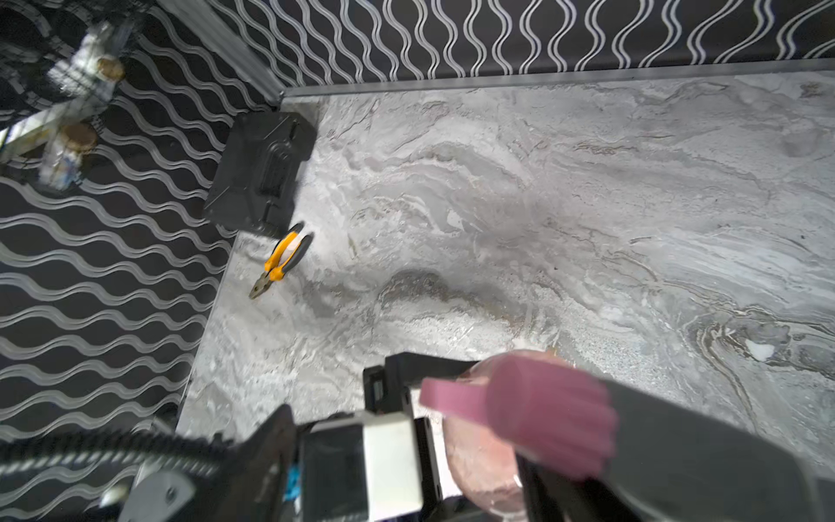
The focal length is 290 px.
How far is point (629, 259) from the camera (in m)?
0.365
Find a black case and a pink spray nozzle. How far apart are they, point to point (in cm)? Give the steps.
Black case: pixel (271, 140), depth: about 57.3 cm
Pink spray nozzle: pixel (540, 403), depth: about 7.0 cm
Offset in the image plane: about 38.3 cm
Depth offset = 57.3 - 7.0 = 50.3 cm
Straight-line distance = sqrt(offset in the image plane^2 + depth offset^2) = sqrt(38.3^2 + 50.3^2) = 63.2 cm
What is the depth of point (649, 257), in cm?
35.8
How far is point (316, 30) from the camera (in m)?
0.545
